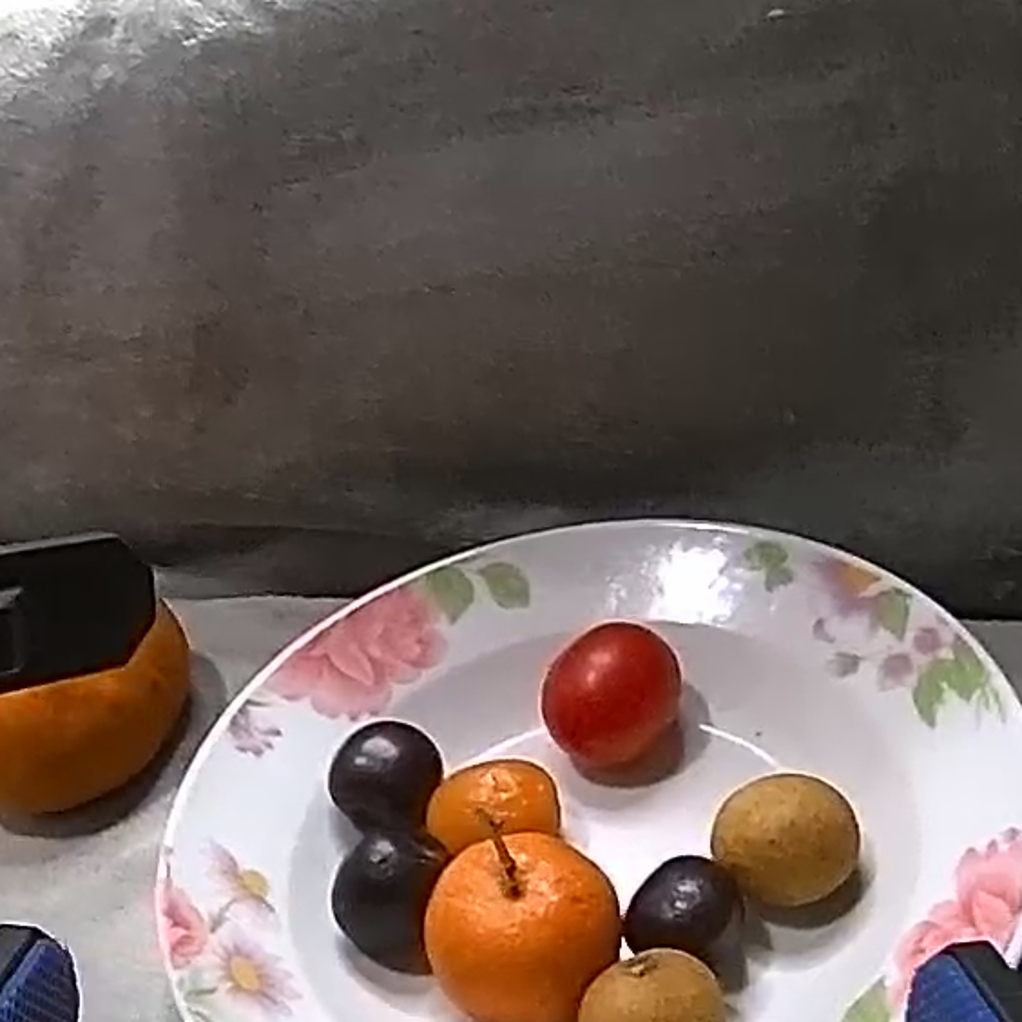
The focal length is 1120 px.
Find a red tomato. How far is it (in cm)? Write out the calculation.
Pixel: (613, 691)
Edge pixels: (560, 747), (665, 641)
Apparent span = √((665 − 560)² + (747 − 641)²) = 149 px
Real span ≈ 3.3 cm
Depth = focal length × real span ÷ apparent span = 1120 × 3.3 ÷ 149 = 24.8 cm
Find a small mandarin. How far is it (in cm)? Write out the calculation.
Pixel: (520, 926)
Edge pixels: (467, 1018), (570, 844)
Apparent span = √((570 − 467)² + (1018 − 844)²) = 202 px
Real span ≈ 3.8 cm
Depth = focal length × real span ÷ apparent span = 1120 × 3.8 ÷ 202 = 21.1 cm
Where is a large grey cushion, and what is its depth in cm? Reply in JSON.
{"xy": [751, 220], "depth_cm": 23.1}
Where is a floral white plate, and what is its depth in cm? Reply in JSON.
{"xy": [839, 602], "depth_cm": 25.0}
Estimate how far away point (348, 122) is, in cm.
23.9
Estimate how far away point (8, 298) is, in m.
0.30
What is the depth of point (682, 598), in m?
0.27
